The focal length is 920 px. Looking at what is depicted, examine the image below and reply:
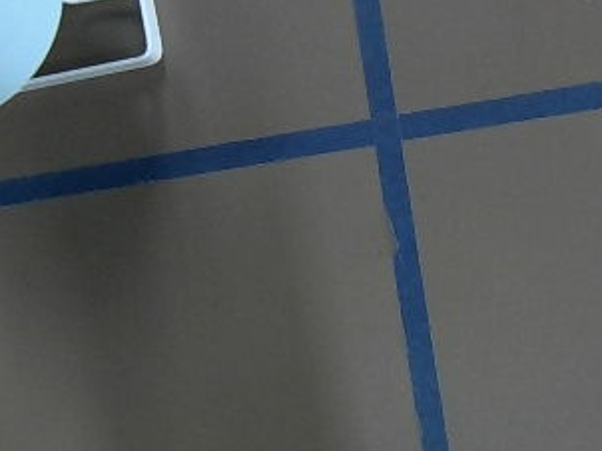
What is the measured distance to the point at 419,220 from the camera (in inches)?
13.26

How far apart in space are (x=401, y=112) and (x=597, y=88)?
2.80 inches

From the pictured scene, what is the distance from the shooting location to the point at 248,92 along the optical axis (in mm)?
342

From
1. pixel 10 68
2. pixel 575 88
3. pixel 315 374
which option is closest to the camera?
pixel 10 68

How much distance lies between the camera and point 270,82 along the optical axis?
0.34 metres

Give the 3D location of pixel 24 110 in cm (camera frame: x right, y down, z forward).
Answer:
(-10.4, -4.4, 35.5)

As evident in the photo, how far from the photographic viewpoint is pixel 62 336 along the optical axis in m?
0.36

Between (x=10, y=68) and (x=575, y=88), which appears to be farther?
(x=575, y=88)

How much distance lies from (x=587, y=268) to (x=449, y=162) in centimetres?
6.3

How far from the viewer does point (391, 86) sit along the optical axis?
335 millimetres

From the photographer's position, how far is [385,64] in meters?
0.33

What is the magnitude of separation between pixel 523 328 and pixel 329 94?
11.1 centimetres

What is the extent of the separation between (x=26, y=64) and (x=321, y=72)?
0.373ft

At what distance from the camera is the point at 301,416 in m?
0.35

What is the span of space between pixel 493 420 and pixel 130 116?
0.17 m

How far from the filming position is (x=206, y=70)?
34.4 centimetres

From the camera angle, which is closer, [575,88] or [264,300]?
[575,88]

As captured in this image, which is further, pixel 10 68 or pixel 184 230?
pixel 184 230

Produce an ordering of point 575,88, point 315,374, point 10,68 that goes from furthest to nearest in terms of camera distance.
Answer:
point 315,374, point 575,88, point 10,68

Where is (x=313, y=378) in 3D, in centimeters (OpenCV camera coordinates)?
(0.5, 5.6, 34.7)

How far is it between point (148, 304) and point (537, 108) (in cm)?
16.1

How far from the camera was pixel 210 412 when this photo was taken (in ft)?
1.16

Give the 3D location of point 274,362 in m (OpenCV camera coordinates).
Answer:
(-0.010, 0.051, 0.348)
